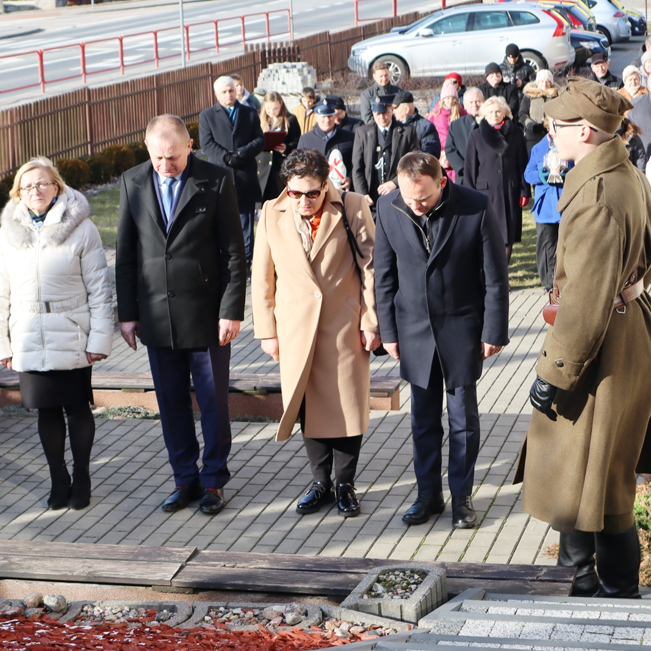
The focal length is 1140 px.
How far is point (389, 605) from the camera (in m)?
4.07
